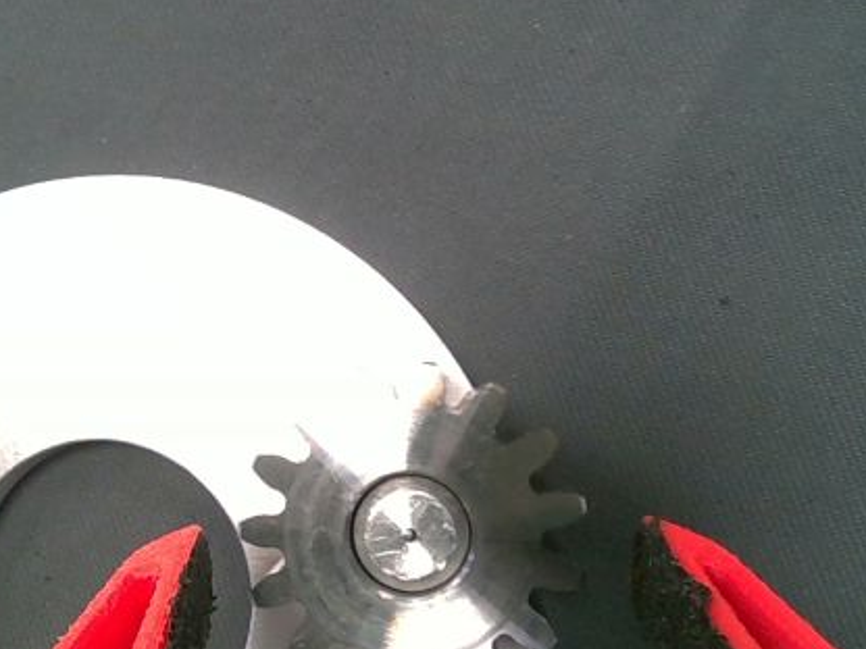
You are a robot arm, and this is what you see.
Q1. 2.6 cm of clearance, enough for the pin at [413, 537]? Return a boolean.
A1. true

